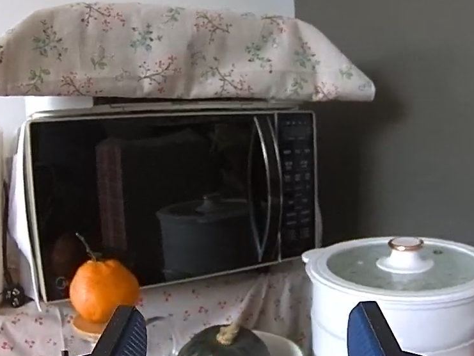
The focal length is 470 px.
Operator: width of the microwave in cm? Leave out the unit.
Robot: 26.7
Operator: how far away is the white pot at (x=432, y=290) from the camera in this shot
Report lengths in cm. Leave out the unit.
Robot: 45.6
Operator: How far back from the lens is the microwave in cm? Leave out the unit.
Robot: 67.1
